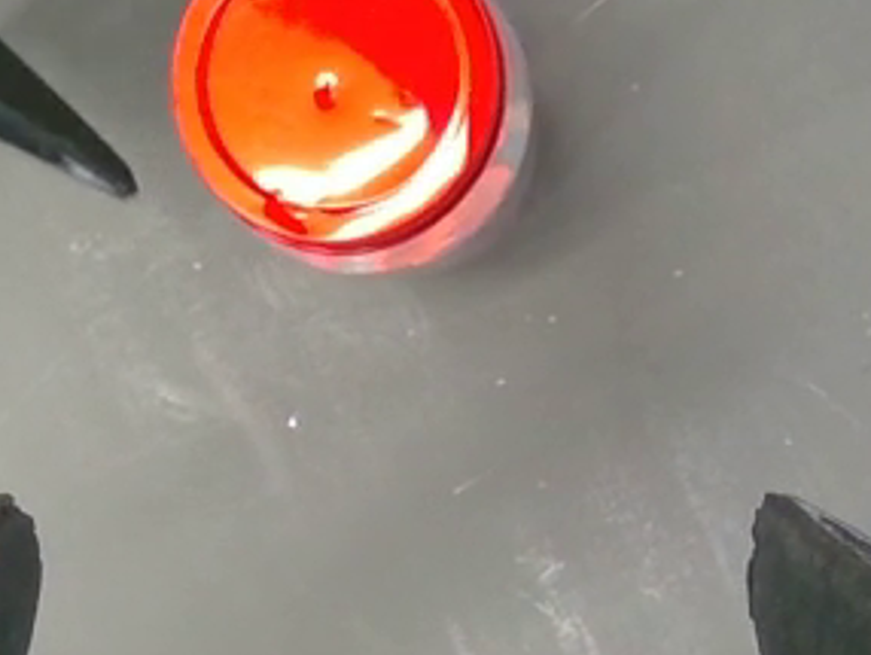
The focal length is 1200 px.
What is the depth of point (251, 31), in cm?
22.3
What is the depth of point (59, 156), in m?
0.297
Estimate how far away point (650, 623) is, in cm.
35.3
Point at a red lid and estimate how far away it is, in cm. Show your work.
Pixel: (339, 59)
Edges: (172, 80), (504, 80)
Size in the image = 504 - 172 = 332 px
Actual size ~ 6.3 cm
Depth = focal length * actual size / size in the image = 1200 * 6.3 / 332 = 22.8 cm
